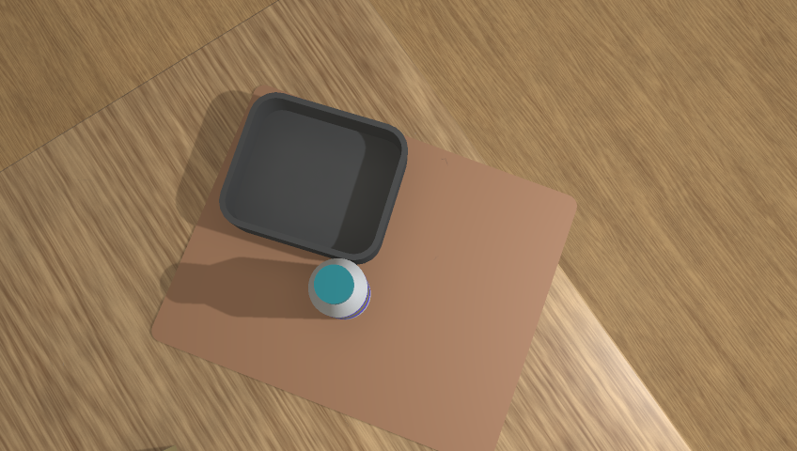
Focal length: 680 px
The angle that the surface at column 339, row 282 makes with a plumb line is 90°.
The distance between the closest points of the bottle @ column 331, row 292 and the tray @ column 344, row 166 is 0.004 meters.
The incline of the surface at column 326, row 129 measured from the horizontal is 0°.
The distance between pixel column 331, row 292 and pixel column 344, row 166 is 0.169 meters.
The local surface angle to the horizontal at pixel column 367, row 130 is 89°.
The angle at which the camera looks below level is 81°.
